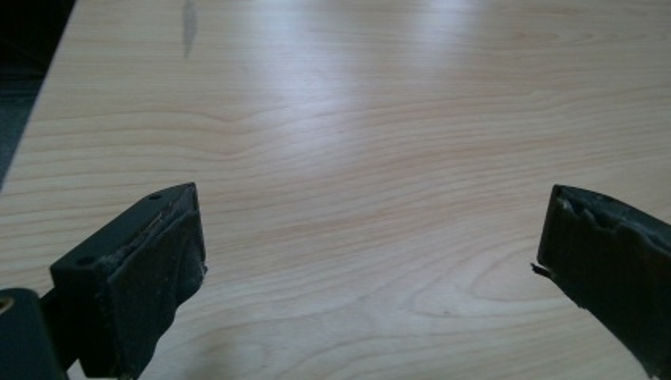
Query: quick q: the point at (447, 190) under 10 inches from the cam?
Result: yes
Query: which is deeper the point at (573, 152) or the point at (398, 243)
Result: the point at (573, 152)
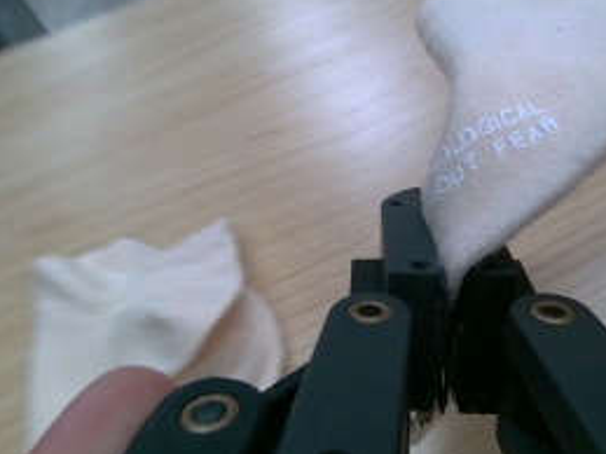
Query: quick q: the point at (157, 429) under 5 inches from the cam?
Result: yes
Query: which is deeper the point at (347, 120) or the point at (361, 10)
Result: the point at (361, 10)
